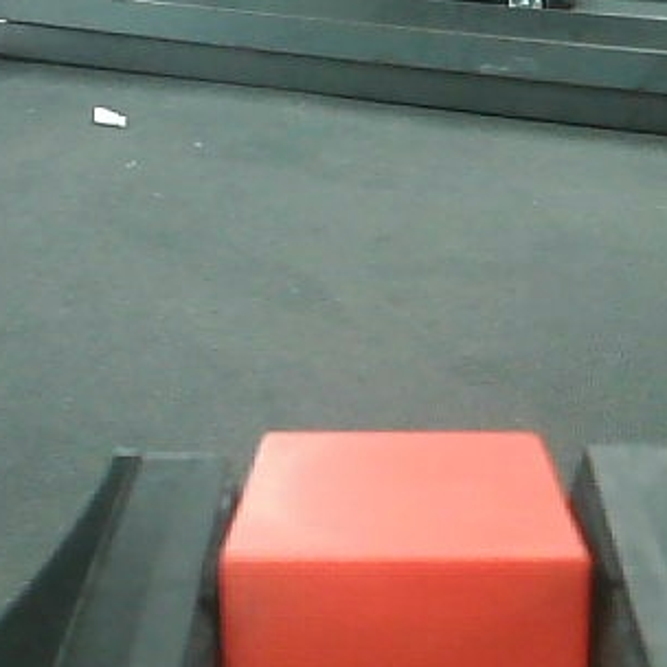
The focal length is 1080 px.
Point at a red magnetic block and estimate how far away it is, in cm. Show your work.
Location: (404, 569)
Endpoints: (222, 611), (586, 611)
Apparent span = 586 - 222 = 364 px
Actual span: about 3.2 cm
Depth = focal length * actual span / apparent span = 1080 * 3.2 / 364 = 9.5 cm
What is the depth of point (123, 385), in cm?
63.3
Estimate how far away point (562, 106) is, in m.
1.059
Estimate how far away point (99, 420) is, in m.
0.600
